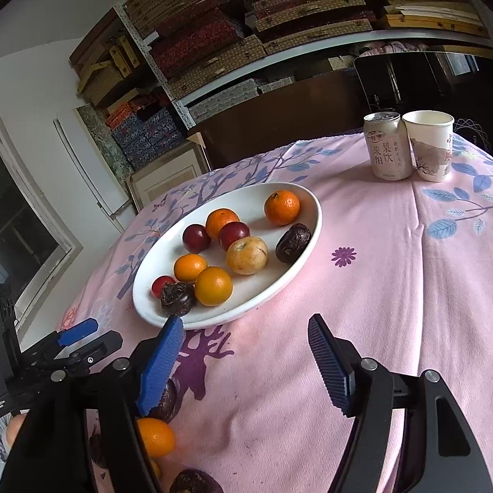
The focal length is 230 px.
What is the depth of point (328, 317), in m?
0.179
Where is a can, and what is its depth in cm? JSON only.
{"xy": [385, 131], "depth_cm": 22.4}
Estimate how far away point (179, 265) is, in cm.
26.4
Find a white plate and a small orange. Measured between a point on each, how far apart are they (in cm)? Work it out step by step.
White plate: at (250, 290), depth ~ 23.4 cm
Small orange: at (281, 208), depth ~ 26.8 cm
Gap in the image plane ~ 9.9 cm
Depth gap = 26.8 - 23.4 = 3.4 cm
Distance = sqrt(gap in the image plane**2 + depth gap**2) = sqrt(9.9**2 + 3.4**2) = 10.5 cm
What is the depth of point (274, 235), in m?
0.284
